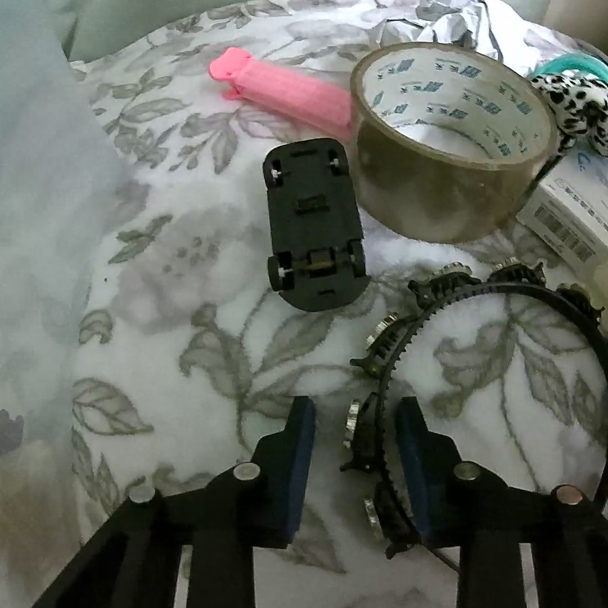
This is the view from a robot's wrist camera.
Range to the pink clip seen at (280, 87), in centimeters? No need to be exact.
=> Close to 15 centimeters.
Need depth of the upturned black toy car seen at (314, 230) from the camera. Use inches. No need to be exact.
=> Depth: 5 inches.
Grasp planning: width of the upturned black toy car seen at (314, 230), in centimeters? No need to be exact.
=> About 3 centimeters.
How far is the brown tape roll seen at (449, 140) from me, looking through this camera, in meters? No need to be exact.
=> The brown tape roll seen at (449, 140) sits about 0.16 meters away.
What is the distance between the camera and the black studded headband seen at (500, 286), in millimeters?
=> About 129 millimeters from the camera.
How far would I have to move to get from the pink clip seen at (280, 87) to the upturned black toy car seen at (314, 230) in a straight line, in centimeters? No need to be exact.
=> Somewhere around 10 centimeters.
